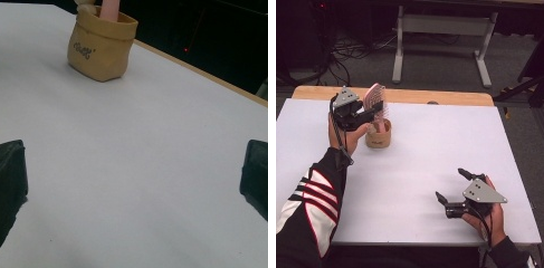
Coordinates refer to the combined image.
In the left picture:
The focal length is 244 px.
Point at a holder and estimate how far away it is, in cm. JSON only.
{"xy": [101, 45], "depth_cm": 29.5}
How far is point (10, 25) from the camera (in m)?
0.432
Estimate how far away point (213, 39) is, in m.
1.720
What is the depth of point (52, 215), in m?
0.152
